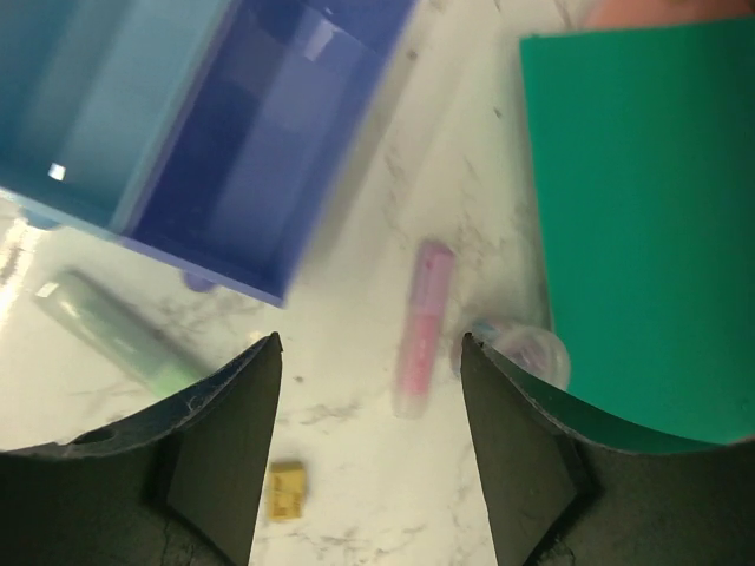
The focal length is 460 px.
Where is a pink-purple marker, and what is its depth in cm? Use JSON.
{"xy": [433, 270], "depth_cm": 31.9}
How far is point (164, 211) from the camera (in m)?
0.256
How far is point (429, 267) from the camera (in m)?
0.317
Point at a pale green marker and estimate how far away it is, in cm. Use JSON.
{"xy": [69, 297], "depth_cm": 25.1}
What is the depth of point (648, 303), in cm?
32.8
